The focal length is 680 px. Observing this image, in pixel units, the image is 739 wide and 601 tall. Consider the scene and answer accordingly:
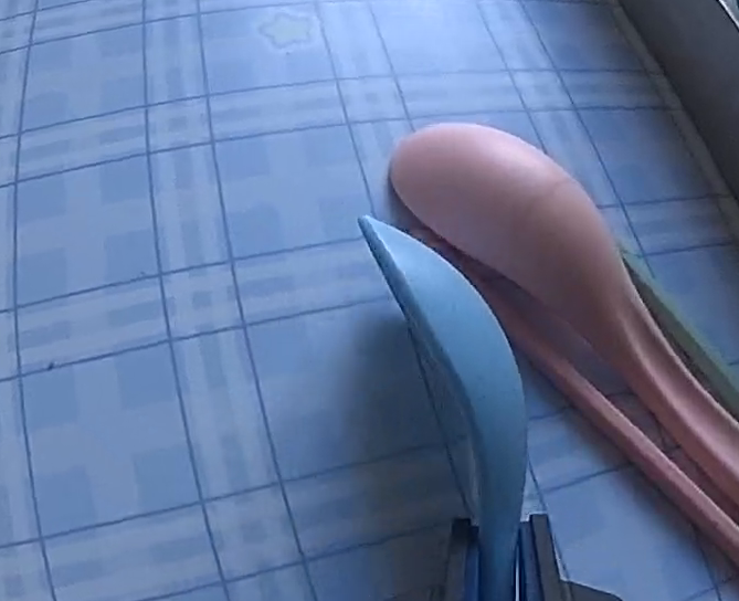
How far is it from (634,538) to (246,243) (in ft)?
0.357

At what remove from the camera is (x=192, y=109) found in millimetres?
169

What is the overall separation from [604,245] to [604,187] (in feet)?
0.123

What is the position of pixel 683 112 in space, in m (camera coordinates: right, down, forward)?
(0.098, -0.064, 0.199)

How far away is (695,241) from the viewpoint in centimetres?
17.5

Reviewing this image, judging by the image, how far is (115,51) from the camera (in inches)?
6.91

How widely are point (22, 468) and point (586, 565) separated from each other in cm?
12.0

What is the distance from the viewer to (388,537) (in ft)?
0.424

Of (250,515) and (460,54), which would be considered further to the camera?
(460,54)

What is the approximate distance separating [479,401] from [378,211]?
6.8cm

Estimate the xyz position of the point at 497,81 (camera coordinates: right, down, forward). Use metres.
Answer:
(0.035, -0.064, 0.190)

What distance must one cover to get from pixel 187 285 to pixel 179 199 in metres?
0.023

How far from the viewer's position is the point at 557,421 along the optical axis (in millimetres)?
145

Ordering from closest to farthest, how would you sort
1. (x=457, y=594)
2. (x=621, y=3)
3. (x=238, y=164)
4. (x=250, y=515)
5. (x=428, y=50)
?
(x=457, y=594), (x=250, y=515), (x=238, y=164), (x=428, y=50), (x=621, y=3)

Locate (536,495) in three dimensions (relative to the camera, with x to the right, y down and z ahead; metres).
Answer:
(0.035, 0.041, 0.137)

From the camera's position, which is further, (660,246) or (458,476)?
(660,246)

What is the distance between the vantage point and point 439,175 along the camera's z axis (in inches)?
6.10

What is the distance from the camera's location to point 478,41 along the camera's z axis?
0.197m

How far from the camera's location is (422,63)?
0.188 metres

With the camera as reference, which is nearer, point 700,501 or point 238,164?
point 700,501

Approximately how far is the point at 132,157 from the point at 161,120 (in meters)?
0.013

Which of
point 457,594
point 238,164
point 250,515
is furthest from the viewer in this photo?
point 238,164

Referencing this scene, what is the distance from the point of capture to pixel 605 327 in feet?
0.477
